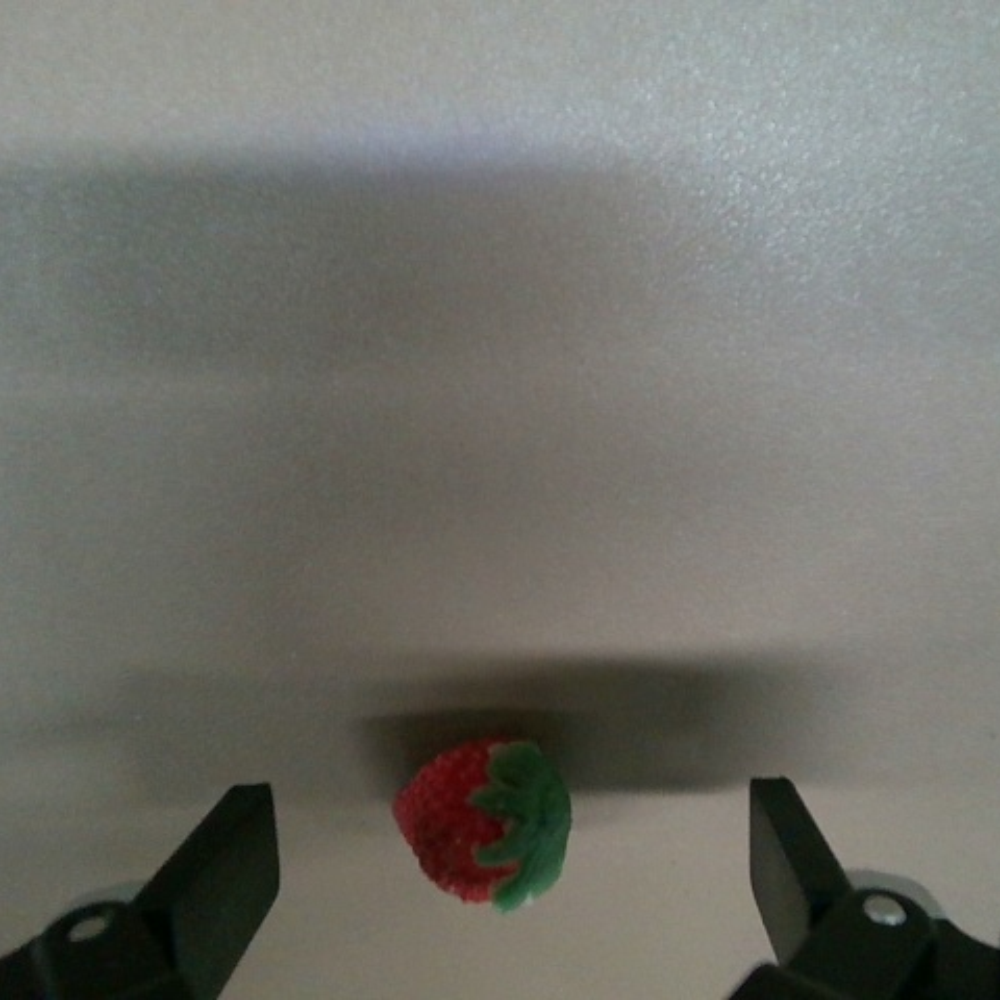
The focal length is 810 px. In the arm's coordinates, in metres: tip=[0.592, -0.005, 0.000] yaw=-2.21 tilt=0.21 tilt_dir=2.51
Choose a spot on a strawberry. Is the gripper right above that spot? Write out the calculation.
Strawberry: at (486, 811)
Spot straight below the gripper: (514, 796)
Offset right in the picture ≈ -0.005 m
Offset up in the picture ≈ 0.009 m
Picture right, in the arm's axes = (cos(yaw), sin(yaw)) = (cos(-2.21), sin(-2.21)) = (-0.597, -0.803)
Picture up, in the arm's axes = (-sin(yaw), cos(yaw)) = (0.803, -0.597)
Move = offset right × picture right + offset up × picture up = -0.005 × (-0.597, -0.803) + 0.009 × (0.803, -0.597) = (0.010, -0.001) m
Goal = tip + move = (0.592, -0.005) + (0.010, -0.001) = (0.602, -0.006) m
Distance to move = √(0.010² + (-0.001)²) = 0.010 m
Lined up (within 0.02 m)? 0.010 < 0.02, so yes
